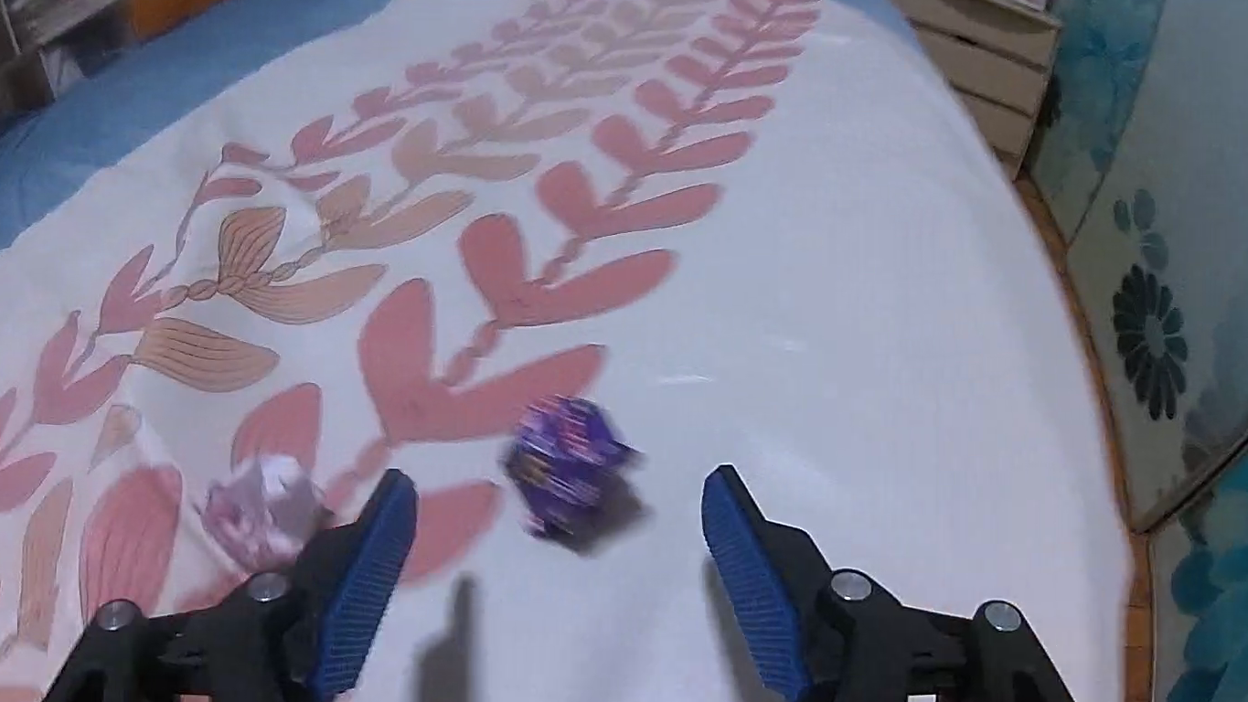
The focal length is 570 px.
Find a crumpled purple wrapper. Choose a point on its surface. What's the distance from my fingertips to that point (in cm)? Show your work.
Where the fingertips would meet: pixel (564, 491), depth ≈ 12.9 cm
Crumpled purple wrapper: pixel (563, 473), depth ≈ 15.1 cm
Forward = object depth - fingertip depth = 15.1 - 12.9 = 2.2 cm
Right of the fingertips ≈ 0.0 cm
Down from the fingertips ≈ 0.1 cm
Total distance = √(forward² + right² + down²) = √(2.2² + 0.0² + 0.1²) = 2.2 cm
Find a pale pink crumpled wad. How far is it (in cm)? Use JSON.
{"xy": [261, 515], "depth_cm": 16.2}
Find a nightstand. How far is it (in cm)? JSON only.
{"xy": [979, 58], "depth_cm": 98.6}
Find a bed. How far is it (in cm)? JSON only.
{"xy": [878, 350], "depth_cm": 19.3}
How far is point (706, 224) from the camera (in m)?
0.27
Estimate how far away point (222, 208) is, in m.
0.32
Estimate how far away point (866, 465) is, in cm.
15.8
